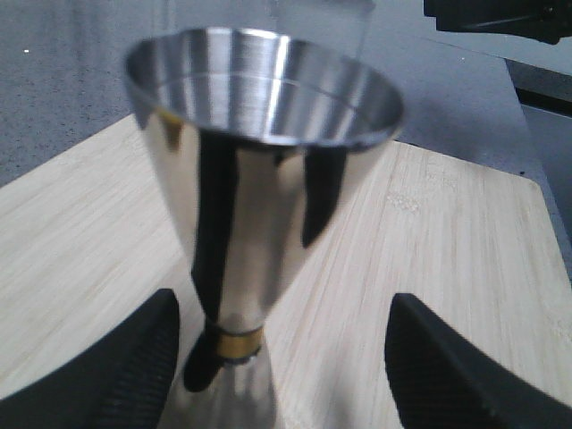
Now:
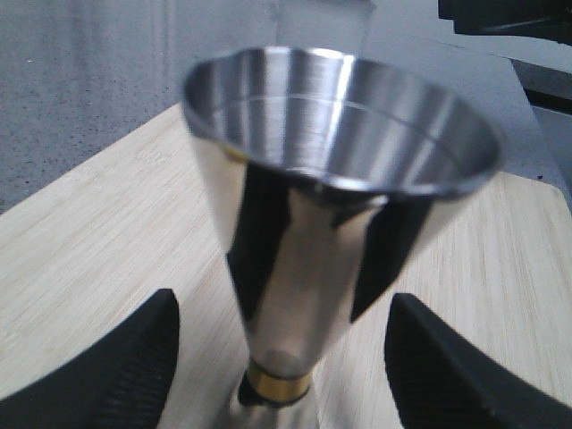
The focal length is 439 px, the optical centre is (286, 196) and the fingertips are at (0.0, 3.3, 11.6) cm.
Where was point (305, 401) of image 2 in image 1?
[259, 359]
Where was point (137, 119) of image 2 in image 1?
[128, 109]
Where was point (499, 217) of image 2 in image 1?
[474, 208]
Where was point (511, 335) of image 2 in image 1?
[476, 318]
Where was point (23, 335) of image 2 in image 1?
[5, 306]
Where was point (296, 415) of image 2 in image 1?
[251, 372]
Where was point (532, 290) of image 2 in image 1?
[500, 276]
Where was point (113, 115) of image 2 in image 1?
[104, 105]
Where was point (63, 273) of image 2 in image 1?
[47, 250]
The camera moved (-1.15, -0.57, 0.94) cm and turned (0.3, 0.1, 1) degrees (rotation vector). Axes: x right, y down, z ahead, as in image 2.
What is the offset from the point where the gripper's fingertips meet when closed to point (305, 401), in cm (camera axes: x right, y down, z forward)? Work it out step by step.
In image 1: (259, 359)
Lens distortion: small
With the camera's turn undone = (259, 359) rotated by (-0.3, -0.1, -1) degrees = (261, 362)
Parallax in x = 261 - 305 = -44 px
Pixels from centre = 261 - 286 = -25 px
Depth = (focal length * move right - pixels from centre * move ahead) / parallax = (439 * (-1.15) - (-25) * 0.94) / (-44) = (-504.85 - (-23.5)) / (-44) = -481.35 / (-44) = 10.9 cm
Right of the camera = (x - centre x) * depth / focal length = (305 - 286) * 10.9 / 439 = 0.5 cm
Down from the camera = (y - centre y) * depth / focal length = (401 - 196) * 10.9 / 439 = 5.1 cm
From the fingertips = (right, down, depth) - fingertips = (0.5, 5.1, 10.9) - (0.0, 3.3, 11.6) = (0.5, 1.8, -0.7) cm
Is that point where the fingertips would close? maybe
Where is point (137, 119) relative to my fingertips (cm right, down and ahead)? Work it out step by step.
In image 1: (128, 109)
Lens distortion: small
With the camera's turn undone = (128, 109) rotated by (-0.3, -0.1, -1) degrees = (126, 114)
Parallax in x = 126 - 137 = -11 px
Pixels from centre = 126 - 286 = -160 px
Depth = (focal length * move right - pixels from centre * move ahead) / parallax = (439 * (-1.15) - (-160) * 0.94) / (-11) = (-504.85 - (-150.4)) / (-11) = -354.45 / (-11) = 32.2 cm
Right of the camera = (x - centre x) * depth / focal length = (137 - 286) * 32.2 / 439 = -10.9 cm
Down from the camera = (y - centre y) * depth / focal length = (119 - 196) * 32.2 / 439 = -5.6 cm
From the fingertips = (right, down, depth) - fingertips = (-10.9, -5.6, 32.2) - (0.0, 3.3, 11.6) = (-10.9, -8.9, 20.6) cm
Is that point where the fingertips would close? no
